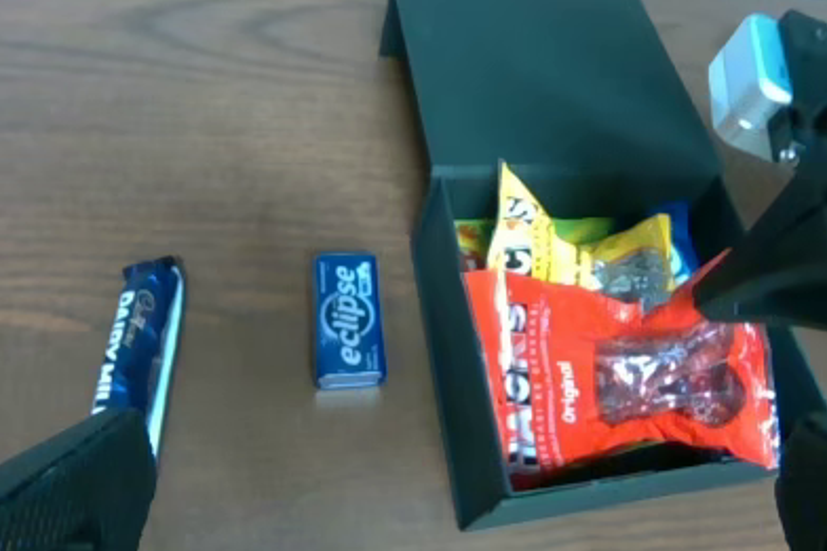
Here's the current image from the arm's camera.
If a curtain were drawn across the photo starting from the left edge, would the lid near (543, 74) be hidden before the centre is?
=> no
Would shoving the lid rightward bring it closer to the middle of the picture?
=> no
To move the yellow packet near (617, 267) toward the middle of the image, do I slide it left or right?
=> left
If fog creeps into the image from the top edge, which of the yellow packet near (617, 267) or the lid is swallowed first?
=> the lid
